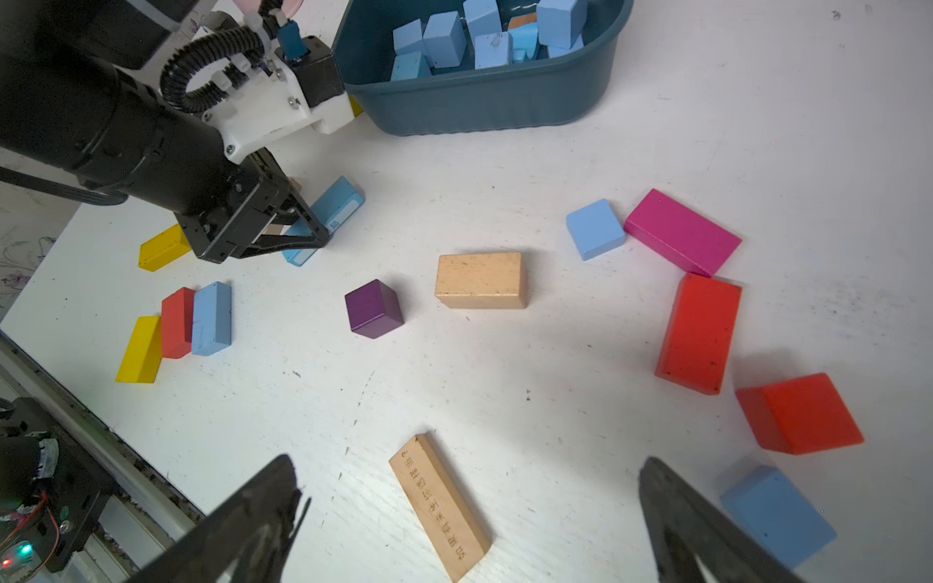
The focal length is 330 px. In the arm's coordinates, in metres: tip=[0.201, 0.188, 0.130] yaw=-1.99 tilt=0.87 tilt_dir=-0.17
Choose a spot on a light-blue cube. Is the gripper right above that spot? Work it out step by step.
Light-blue cube: pixel (766, 505)
Going straight down, the gripper lands at: (526, 449)
Offset right in the picture ~ 0.116 m
Offset up in the picture ~ -0.020 m
Picture right, in the arm's axes = (cos(yaw), sin(yaw)) = (cos(-1.99), sin(-1.99)) = (-0.407, -0.913)
Picture up, in the arm's axes = (-sin(yaw), cos(yaw)) = (0.913, -0.407)
Move = offset right * picture right + offset up * picture up = 0.116 * (-0.407, -0.913) + (-0.020) * (0.913, -0.407) = (-0.065, -0.098) m
Goal = tip + move = (0.201, 0.188) + (-0.065, -0.098) = (0.136, 0.090) m
Length of the move = sqrt((-0.065)**2 + (-0.098)**2) = 0.118 m
Lined up (within 0.02 m)? 0.118 >= 0.02, so no
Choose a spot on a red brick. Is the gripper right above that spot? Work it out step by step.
Red brick: pixel (798, 416)
Going straight down, the gripper lands at: (526, 449)
Offset right in the picture ~ 0.133 m
Offset up in the picture ~ 0.018 m
Picture right, in the arm's axes = (cos(yaw), sin(yaw)) = (cos(-1.99), sin(-1.99)) = (-0.407, -0.913)
Picture up, in the arm's axes = (-sin(yaw), cos(yaw)) = (0.913, -0.407)
Move = offset right * picture right + offset up * picture up = 0.133 * (-0.407, -0.913) + 0.018 * (0.913, -0.407) = (-0.038, -0.129) m
Goal = tip + move = (0.201, 0.188) + (-0.038, -0.129) = (0.163, 0.059) m
Length of the move = sqrt((-0.038)**2 + (-0.129)**2) = 0.134 m
Lined up (within 0.02 m)? 0.134 >= 0.02, so no
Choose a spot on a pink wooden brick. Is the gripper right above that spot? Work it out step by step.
Pink wooden brick: pixel (691, 241)
Going straight down, the gripper lands at: (526, 449)
Offset right in the picture ~ 0.112 m
Offset up in the picture ~ 0.113 m
Picture right, in the arm's axes = (cos(yaw), sin(yaw)) = (cos(-1.99), sin(-1.99)) = (-0.407, -0.913)
Picture up, in the arm's axes = (-sin(yaw), cos(yaw)) = (0.913, -0.407)
Move = offset right * picture right + offset up * picture up = 0.112 * (-0.407, -0.913) + 0.113 * (0.913, -0.407) = (0.058, -0.148) m
Goal = tip + move = (0.201, 0.188) + (0.058, -0.148) = (0.259, 0.040) m
Length of the move = sqrt(0.058**2 + (-0.148)**2) = 0.159 m
Lined up (within 0.02 m)? 0.159 >= 0.02, so no
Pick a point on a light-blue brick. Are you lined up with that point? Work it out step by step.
Light-blue brick: pixel (212, 331)
Going straight down, the gripper lands at: (526, 449)
Offset right in the picture ~ -0.275 m
Offset up in the picture ~ 0.086 m
Picture right, in the arm's axes = (cos(yaw), sin(yaw)) = (cos(-1.99), sin(-1.99)) = (-0.407, -0.913)
Picture up, in the arm's axes = (-sin(yaw), cos(yaw)) = (0.913, -0.407)
Move = offset right * picture right + offset up * picture up = -0.275 * (-0.407, -0.913) + 0.086 * (0.913, -0.407) = (0.190, 0.216) m
Goal = tip + move = (0.201, 0.188) + (0.190, 0.216) = (0.391, 0.404) m
Length of the move = sqrt(0.190**2 + 0.216**2) = 0.288 m
Lined up (within 0.02 m)? 0.288 >= 0.02, so no
